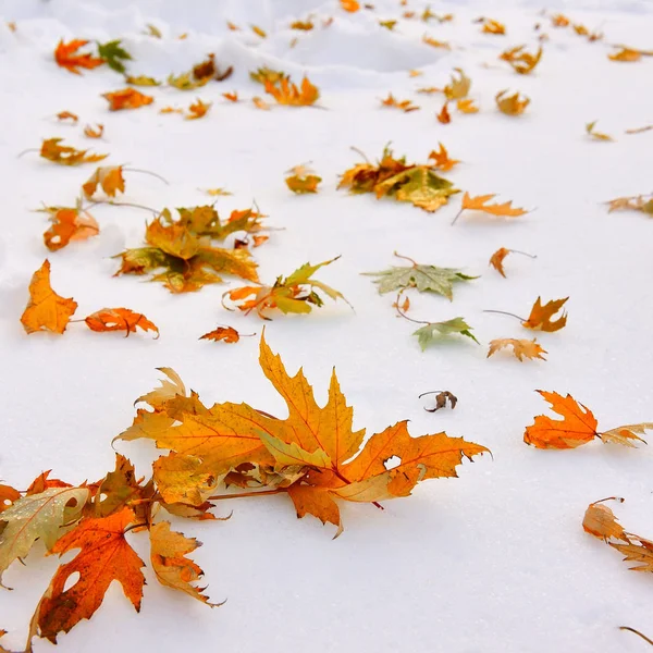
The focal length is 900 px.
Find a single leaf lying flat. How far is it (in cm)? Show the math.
Pixel: (91, 571)
Endpoints: (44, 636), (133, 513)
Apparent span = sqrt((133 - 44)^2 + (636 - 513)^2) = 152 px
Actual span: about 9.4 cm
Distance = focal length * actual span / apparent span = 900 * 9.4 / 152 = 55.7 cm
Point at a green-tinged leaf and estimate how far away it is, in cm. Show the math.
Pixel: (419, 279)
Endpoints: (364, 273), (477, 278)
Apparent span = sqrt((477 - 364)^2 + (278 - 273)^2) = 113 px
Actual span: about 10.9 cm
Distance = focal length * actual span / apparent span = 900 * 10.9 / 113 = 86.8 cm
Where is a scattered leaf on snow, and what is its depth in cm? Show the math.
Pixel: (46, 305)
Endpoints: (44, 261), (50, 331)
Apparent span = sqrt((50 - 44)^2 + (331 - 261)^2) = 70 px
Actual span: about 6.0 cm
Distance = focal length * actual span / apparent span = 900 * 6.0 / 70 = 77.1 cm
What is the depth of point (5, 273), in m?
0.82
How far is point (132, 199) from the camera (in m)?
1.04
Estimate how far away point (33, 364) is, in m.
0.73
